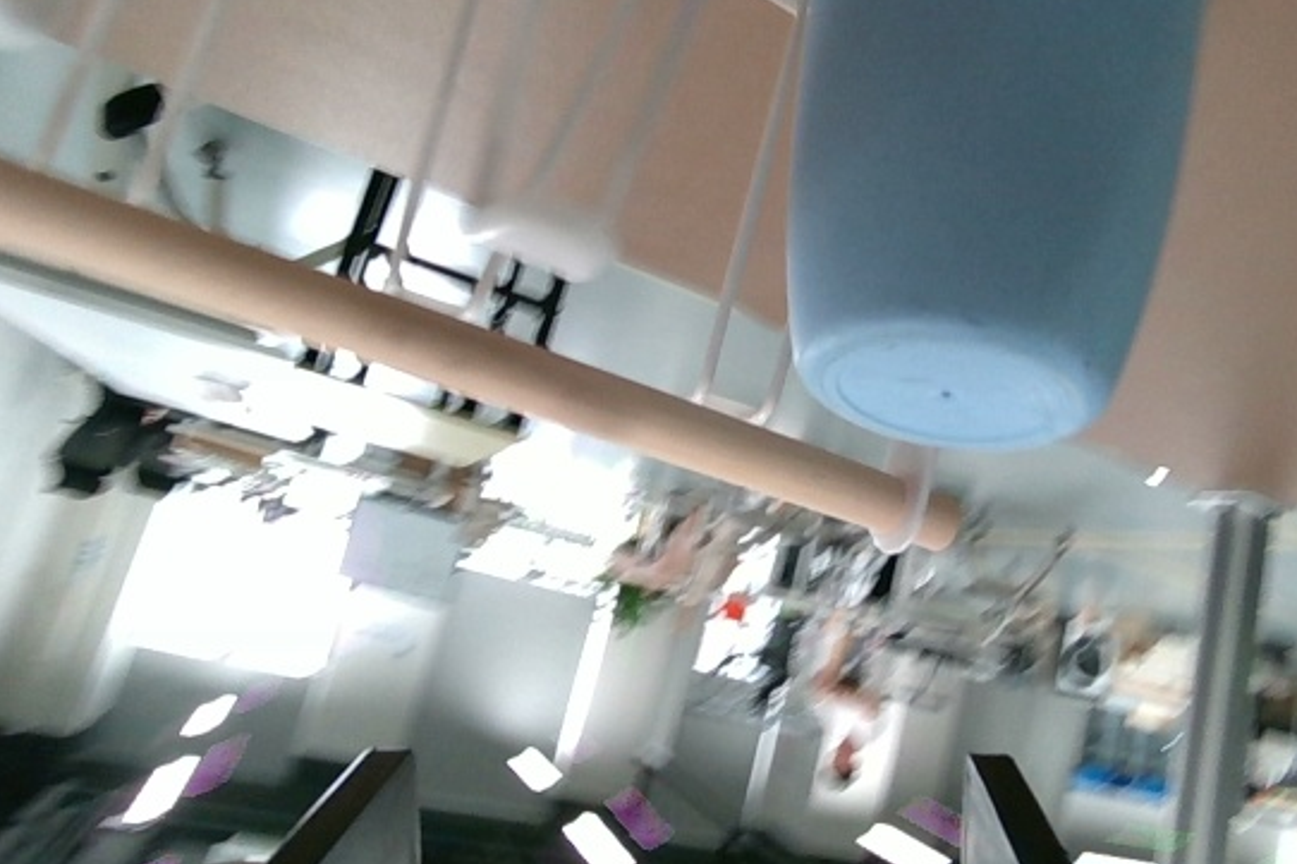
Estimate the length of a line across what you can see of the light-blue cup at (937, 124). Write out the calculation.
Real span ≈ 7.3 cm
Edges: (800, 106), (1179, 156)
Span in the image = √((1179 - 800)² + (156 - 106)²) = 382 px
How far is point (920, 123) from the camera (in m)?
0.165
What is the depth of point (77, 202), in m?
0.149
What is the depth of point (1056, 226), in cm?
15.8
